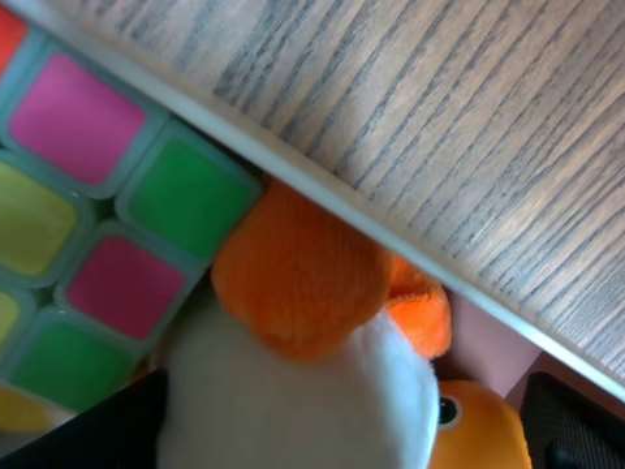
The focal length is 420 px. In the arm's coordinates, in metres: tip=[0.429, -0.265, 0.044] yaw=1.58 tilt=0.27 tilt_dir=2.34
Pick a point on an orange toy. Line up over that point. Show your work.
Orange toy: pixel (479, 443)
Going straight down, the gripper lands at: (323, 296)
Gap right in the picture ≈ 0.036 m
Gap up in the picture ≈ -0.025 m
Picture right, in the arm's axes = (cos(yaw), sin(yaw)) = (cos(1.58), sin(1.58)) = (-0.009, 1.000)
Picture up, in the arm's axes = (-sin(yaw), cos(yaw)) = (-1.000, -0.009)
Move = gap right × picture right + gap up × picture up = 0.036 × (-0.009, 1.000) + (-0.025) × (-1.000, -0.009) = (0.025, 0.036) m
Goal = tip + move = (0.429, -0.265) + (0.025, 0.036) = (0.454, -0.229) m
Distance to move = √(0.025² + 0.036²) = 0.044 m
Lined up to begin with (within 0.02 m)? 0.044 ≥ 0.02, so no
